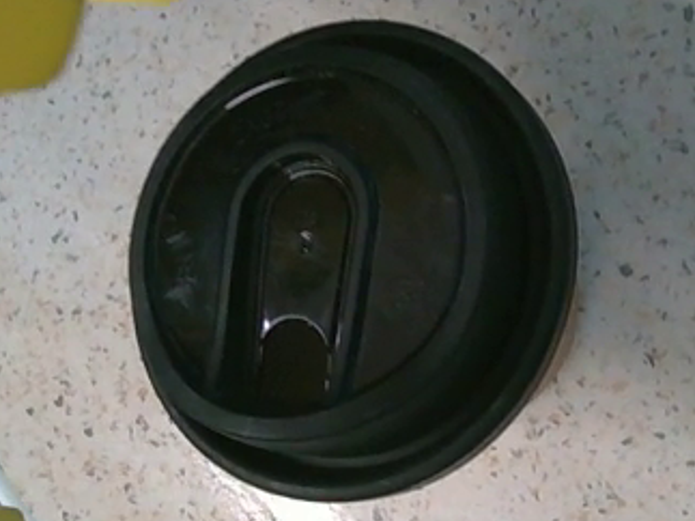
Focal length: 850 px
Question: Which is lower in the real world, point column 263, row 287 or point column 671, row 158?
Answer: point column 671, row 158

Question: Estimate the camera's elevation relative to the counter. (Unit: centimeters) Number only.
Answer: 23.0

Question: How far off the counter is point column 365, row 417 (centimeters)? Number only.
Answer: 10.6

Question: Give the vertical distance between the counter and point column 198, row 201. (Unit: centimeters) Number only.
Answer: 10.3

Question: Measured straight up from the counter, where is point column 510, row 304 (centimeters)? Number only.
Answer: 9.5

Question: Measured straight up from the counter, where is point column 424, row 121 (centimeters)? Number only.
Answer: 10.5

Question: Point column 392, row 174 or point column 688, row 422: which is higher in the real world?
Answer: point column 392, row 174

